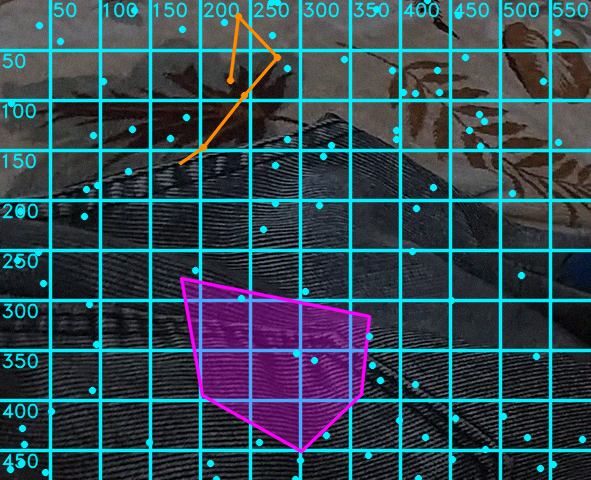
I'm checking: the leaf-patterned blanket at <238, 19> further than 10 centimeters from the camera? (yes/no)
yes
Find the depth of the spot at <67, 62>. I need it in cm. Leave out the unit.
25
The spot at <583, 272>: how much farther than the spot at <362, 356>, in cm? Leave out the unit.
7
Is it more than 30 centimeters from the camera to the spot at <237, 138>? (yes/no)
no
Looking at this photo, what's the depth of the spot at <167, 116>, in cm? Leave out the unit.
23
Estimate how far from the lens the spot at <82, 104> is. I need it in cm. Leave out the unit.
23
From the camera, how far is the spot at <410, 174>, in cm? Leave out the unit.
19
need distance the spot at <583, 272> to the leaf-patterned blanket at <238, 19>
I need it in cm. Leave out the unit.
24
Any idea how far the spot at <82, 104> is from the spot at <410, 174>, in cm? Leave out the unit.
14
